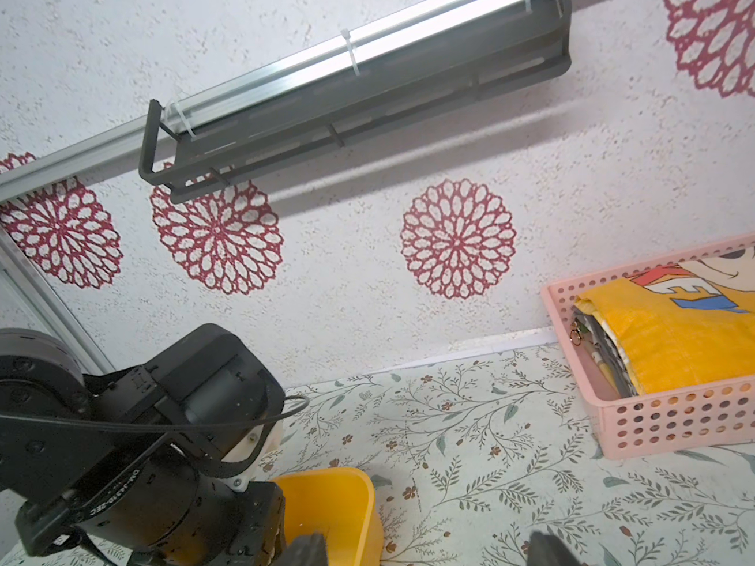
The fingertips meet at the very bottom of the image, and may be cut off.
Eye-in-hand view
- gripper tip distance to the basket at pixel (x=747, y=397): 38.1 cm.
- remaining stroke from the fingertips to the shallow yellow-orange plastic storage box at pixel (x=328, y=498): 24.6 cm.
- sideways offset of the shallow yellow-orange plastic storage box at pixel (x=328, y=498) from fingertips: 11.0 cm left.
